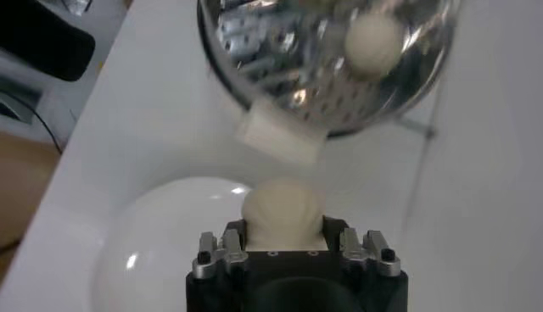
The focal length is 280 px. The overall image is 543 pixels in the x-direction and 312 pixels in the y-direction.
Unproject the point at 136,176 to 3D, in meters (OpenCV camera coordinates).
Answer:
(-0.215, 0.024, 0.436)

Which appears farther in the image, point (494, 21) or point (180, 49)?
point (494, 21)

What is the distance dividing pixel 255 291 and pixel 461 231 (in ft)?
1.880

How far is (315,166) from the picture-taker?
502 mm

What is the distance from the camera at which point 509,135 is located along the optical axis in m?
0.595

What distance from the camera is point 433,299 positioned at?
0.529 metres

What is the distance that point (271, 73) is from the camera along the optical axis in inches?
13.51

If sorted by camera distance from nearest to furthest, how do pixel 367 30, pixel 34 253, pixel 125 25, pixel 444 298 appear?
1. pixel 367 30
2. pixel 34 253
3. pixel 125 25
4. pixel 444 298

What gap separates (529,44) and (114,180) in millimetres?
897

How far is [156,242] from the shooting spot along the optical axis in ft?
1.411

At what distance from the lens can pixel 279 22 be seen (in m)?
0.350

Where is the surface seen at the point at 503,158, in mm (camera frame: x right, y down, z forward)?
(488, -6, 586)

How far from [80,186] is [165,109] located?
0.172 meters

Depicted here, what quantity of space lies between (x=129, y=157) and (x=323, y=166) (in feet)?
1.065

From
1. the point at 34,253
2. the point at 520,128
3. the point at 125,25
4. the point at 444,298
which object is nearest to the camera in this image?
the point at 34,253

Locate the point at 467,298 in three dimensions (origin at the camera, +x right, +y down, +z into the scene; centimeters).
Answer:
(37.9, 26.9, 54.2)

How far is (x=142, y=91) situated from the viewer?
1.468 ft

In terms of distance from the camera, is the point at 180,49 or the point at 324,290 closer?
the point at 324,290

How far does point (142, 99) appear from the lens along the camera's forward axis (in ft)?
1.466

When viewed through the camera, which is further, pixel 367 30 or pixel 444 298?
pixel 444 298

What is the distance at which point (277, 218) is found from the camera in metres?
0.213

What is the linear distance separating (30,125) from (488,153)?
1.224 metres

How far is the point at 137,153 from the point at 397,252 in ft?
1.612
